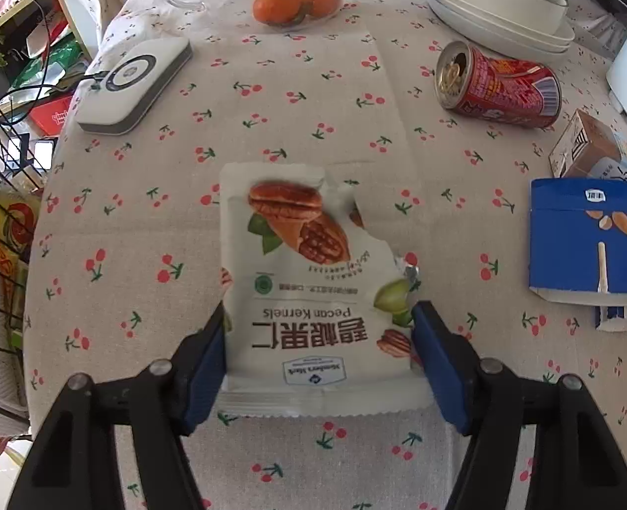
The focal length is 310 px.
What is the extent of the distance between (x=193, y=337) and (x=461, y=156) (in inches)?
6.41

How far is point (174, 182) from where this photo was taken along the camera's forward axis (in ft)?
0.476

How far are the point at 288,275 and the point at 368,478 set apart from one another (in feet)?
0.302

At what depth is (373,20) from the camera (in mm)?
205

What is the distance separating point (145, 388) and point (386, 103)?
0.611 ft

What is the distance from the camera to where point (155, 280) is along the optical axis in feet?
0.419

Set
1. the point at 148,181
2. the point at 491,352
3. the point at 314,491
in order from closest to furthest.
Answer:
1. the point at 314,491
2. the point at 491,352
3. the point at 148,181

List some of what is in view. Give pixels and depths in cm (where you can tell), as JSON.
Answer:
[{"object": "blue almond box", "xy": [595, 240]}, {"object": "red can", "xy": [501, 86], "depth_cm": 13.4}]

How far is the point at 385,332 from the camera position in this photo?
4.10 inches

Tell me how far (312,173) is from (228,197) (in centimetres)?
3.4

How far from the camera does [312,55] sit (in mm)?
184

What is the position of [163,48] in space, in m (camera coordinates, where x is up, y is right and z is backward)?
(0.152, -0.116, -0.170)

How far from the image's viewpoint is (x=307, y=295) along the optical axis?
10.7 cm

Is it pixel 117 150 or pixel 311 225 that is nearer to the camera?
pixel 311 225

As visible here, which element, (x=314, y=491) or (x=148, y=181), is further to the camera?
(x=148, y=181)

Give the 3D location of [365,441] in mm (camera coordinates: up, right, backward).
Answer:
(-76, 20, -107)

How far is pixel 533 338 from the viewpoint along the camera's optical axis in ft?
0.394

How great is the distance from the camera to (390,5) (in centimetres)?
21.8
